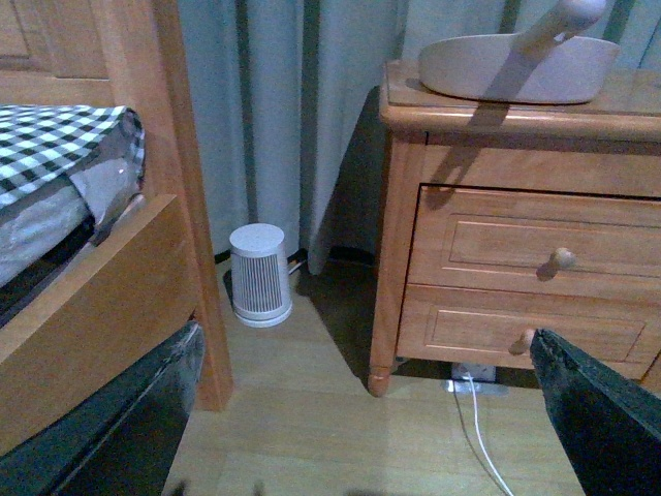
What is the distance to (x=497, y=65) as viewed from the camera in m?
0.423

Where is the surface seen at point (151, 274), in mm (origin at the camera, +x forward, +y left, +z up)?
(421, 183, -21)

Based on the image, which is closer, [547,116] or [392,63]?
[547,116]

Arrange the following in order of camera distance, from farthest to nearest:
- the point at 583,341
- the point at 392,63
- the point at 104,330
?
the point at 392,63
the point at 583,341
the point at 104,330

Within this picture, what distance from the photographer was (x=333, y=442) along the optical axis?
64.5cm

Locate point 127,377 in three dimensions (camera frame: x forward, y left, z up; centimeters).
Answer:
(7.9, 3.9, -2.4)

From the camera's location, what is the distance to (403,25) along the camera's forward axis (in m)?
0.742

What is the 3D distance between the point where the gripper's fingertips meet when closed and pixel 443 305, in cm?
49.0

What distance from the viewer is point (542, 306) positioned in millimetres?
543

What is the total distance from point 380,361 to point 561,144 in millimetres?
388

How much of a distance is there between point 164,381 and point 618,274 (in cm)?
56.8

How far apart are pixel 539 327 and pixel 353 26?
1.905 feet

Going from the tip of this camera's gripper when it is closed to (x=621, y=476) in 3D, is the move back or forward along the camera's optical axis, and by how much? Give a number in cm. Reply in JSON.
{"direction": "back", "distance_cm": 2.9}

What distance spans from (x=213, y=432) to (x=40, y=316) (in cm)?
44.8

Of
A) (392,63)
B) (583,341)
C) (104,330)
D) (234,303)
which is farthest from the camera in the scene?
(234,303)

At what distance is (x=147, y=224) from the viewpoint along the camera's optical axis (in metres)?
0.409

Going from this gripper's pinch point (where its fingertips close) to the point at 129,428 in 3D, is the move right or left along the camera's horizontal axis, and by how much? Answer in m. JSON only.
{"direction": "left", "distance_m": 0.044}

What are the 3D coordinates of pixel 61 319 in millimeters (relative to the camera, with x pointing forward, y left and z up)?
(292, 192, -47)

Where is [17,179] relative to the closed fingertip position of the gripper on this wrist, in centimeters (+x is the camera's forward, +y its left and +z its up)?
(17.8, 22.3, 7.2)

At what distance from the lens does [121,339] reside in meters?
0.362

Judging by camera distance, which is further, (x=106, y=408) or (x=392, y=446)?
(x=392, y=446)

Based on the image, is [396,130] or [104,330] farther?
[396,130]

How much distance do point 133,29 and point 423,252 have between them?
39.2cm

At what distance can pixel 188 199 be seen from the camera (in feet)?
1.541

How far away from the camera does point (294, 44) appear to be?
0.748 metres

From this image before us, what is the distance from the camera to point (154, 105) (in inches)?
15.95

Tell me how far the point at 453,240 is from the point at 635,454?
0.452m
